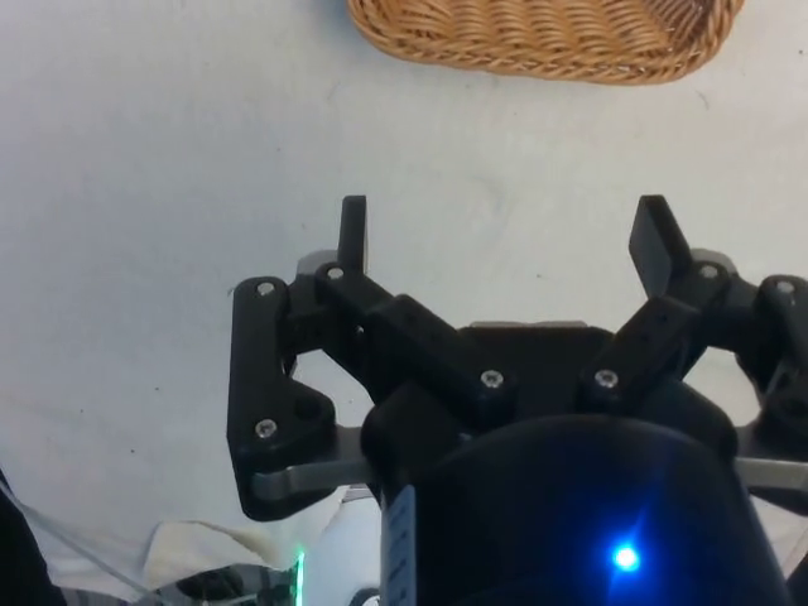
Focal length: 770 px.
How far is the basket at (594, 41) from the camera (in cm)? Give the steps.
True size ≈ 17.7 cm
Edge pixels: (370, 42), (722, 42)
Size in the image = 722 − 370 = 352 px
Depth = focal length × true size ÷ size in the image = 770 × 17.7 ÷ 352 = 38.7 cm
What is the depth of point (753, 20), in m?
0.447
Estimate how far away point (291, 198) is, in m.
0.518
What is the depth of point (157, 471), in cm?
70.5
